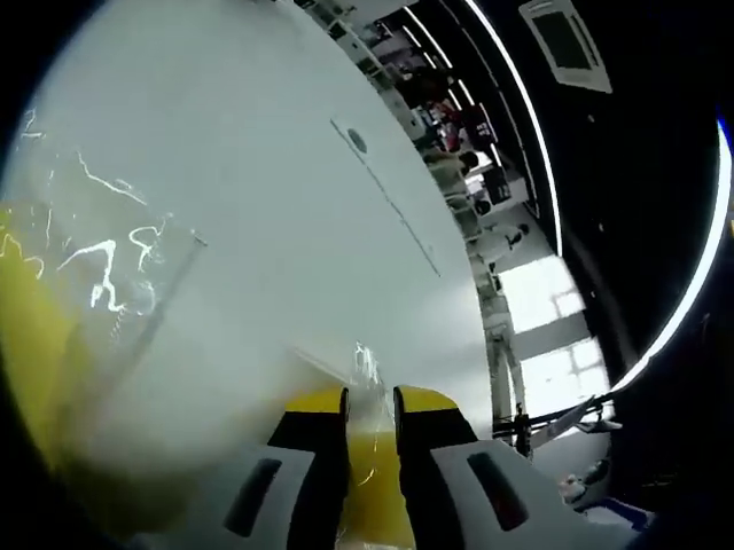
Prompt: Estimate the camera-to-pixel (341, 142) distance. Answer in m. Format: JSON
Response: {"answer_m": 0.238}

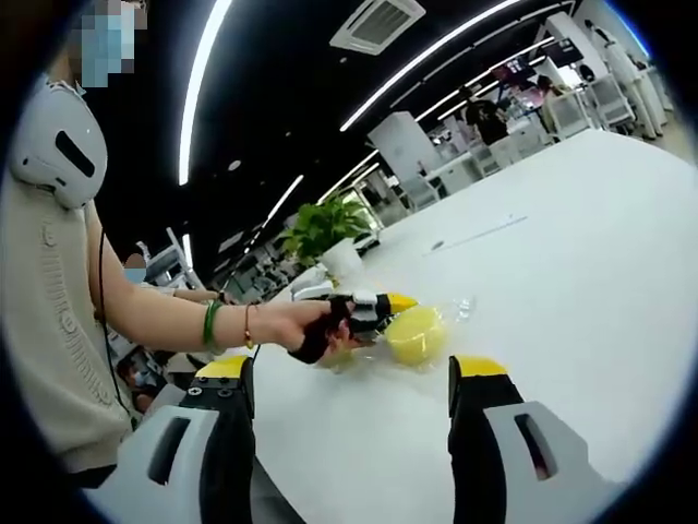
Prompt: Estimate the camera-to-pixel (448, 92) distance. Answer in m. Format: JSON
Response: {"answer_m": 4.481}

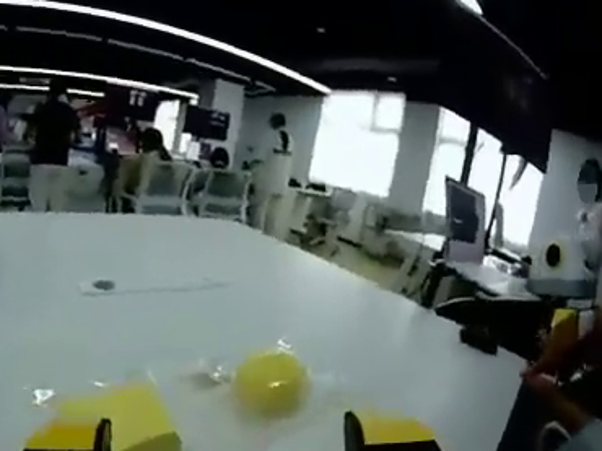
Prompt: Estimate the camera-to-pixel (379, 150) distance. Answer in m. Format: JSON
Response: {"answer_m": 5.477}

